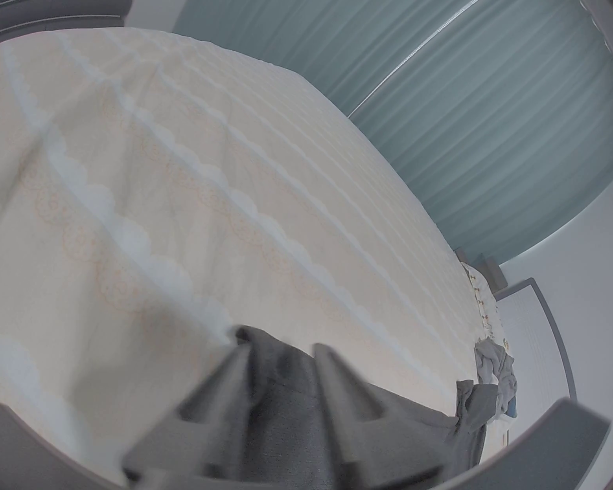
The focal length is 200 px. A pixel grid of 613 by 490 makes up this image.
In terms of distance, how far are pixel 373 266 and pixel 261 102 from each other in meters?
0.296

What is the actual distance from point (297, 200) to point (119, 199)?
0.148 m

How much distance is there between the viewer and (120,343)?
0.188 ft

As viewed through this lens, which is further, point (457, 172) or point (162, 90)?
point (457, 172)

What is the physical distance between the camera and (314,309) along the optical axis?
0.469 feet

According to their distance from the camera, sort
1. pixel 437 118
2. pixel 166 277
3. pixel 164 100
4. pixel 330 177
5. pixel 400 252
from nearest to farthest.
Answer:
pixel 166 277 < pixel 164 100 < pixel 330 177 < pixel 400 252 < pixel 437 118

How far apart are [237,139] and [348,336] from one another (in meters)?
0.206

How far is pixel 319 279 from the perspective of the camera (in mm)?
162

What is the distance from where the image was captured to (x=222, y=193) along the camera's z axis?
135mm

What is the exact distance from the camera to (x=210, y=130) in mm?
162

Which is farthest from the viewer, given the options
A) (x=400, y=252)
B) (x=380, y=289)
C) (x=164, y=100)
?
(x=400, y=252)

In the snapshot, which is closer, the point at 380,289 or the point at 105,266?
the point at 105,266

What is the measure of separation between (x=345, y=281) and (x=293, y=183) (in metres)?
0.111

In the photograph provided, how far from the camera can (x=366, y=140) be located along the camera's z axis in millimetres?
897

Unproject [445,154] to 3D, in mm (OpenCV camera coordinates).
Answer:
(924, -585, 1153)

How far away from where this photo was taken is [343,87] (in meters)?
1.101

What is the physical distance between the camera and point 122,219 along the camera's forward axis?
0.078 meters

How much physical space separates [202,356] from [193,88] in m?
0.272

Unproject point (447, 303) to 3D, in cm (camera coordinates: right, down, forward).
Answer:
(33.6, 13.7, 43.0)

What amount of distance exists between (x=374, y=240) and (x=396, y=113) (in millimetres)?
1258

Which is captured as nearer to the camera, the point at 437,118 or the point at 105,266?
the point at 105,266

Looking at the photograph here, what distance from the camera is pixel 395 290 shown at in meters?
0.250

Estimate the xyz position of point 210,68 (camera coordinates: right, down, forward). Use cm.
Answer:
(-14.7, -29.1, 24.3)
